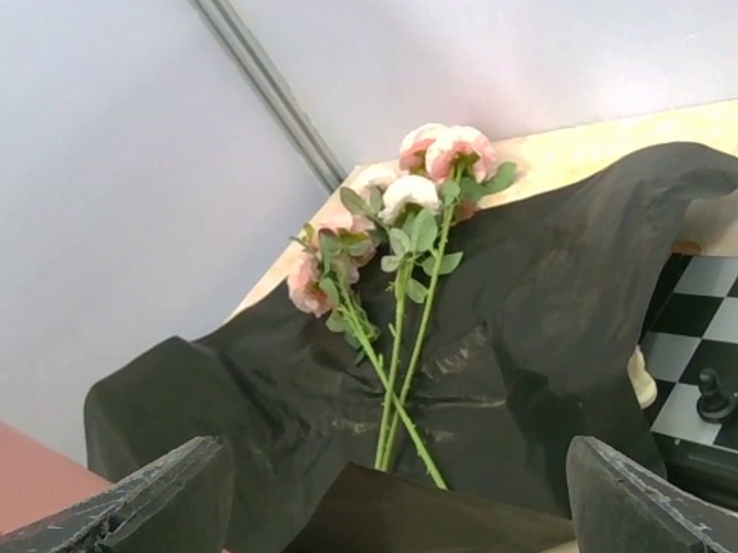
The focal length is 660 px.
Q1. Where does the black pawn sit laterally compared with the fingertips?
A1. right by 0.17 m

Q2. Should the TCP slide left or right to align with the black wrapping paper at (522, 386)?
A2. right

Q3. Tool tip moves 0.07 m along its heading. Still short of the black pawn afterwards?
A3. yes

